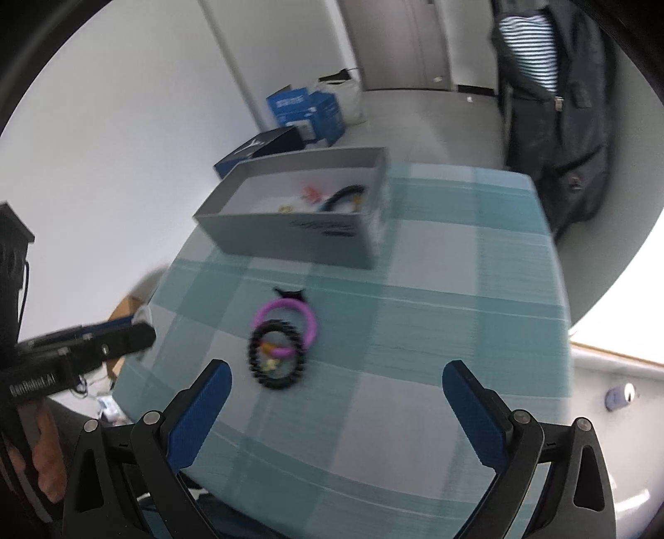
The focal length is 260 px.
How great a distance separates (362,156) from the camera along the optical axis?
221 millimetres

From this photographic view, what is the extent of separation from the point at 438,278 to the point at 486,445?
0.147 m

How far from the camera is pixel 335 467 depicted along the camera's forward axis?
13.8 centimetres

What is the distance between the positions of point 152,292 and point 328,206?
955 millimetres

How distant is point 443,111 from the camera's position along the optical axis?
1.314 m

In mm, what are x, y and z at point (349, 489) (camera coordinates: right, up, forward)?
(6, -129, 127)

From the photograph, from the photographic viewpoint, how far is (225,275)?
25.7 cm

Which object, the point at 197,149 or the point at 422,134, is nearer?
the point at 197,149

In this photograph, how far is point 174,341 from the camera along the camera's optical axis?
0.227 metres

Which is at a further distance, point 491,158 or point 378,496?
point 491,158

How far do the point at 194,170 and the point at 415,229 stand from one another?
3.462 ft

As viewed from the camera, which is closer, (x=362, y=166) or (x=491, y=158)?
(x=362, y=166)

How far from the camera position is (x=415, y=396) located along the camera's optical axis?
152mm

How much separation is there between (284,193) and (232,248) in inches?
3.73

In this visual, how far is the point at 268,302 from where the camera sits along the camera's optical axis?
0.208m

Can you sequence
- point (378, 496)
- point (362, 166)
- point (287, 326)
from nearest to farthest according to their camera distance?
point (378, 496) < point (287, 326) < point (362, 166)

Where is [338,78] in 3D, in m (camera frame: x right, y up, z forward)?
(-0.008, 1.214, 1.115)

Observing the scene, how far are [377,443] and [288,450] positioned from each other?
62mm

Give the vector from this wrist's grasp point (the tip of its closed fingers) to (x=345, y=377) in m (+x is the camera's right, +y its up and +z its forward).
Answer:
(0.003, -0.027, 0.042)

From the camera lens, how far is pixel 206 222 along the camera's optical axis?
0.229m

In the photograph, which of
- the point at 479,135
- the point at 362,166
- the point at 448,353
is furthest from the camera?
the point at 479,135

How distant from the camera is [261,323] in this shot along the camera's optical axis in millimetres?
205

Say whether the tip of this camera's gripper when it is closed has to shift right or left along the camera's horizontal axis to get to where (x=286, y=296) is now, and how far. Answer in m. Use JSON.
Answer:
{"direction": "left", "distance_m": 0.044}

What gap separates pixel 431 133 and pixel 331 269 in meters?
1.337

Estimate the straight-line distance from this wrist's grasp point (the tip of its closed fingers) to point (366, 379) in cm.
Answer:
4.9

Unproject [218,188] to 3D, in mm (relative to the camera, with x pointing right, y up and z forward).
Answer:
(-137, 111, 250)

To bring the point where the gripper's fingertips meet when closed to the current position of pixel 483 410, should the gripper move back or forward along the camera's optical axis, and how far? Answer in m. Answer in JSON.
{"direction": "back", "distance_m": 0.060}
